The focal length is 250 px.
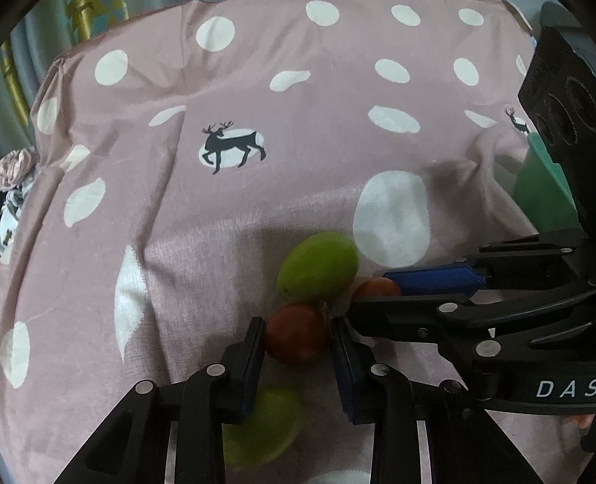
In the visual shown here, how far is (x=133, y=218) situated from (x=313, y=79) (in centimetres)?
32.2

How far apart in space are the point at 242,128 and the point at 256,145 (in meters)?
0.047

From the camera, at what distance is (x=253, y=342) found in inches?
3.64

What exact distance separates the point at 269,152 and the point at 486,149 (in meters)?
0.221

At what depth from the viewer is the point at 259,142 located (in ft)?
0.759

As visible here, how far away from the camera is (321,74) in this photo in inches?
12.79

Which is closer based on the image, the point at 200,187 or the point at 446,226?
the point at 446,226

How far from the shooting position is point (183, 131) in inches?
10.36

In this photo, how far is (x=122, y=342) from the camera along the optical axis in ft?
0.311

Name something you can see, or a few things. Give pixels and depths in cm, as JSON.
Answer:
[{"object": "green fruit", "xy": [319, 267], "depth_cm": 11.8}, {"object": "red fruit", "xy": [297, 333], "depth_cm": 9.8}, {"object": "pink dotted cloth", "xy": [221, 227], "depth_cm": 13.6}]

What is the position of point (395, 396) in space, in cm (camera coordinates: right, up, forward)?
(3.0, -4.7, 6.0)

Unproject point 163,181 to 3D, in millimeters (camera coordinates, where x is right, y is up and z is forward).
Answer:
(-120, 56, 192)

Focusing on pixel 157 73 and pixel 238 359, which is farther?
pixel 157 73

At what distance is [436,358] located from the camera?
4.44 inches

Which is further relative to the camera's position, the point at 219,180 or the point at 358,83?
the point at 358,83

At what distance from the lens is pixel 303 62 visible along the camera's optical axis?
0.338 m

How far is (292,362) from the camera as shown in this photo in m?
0.098

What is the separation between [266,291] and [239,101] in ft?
0.967
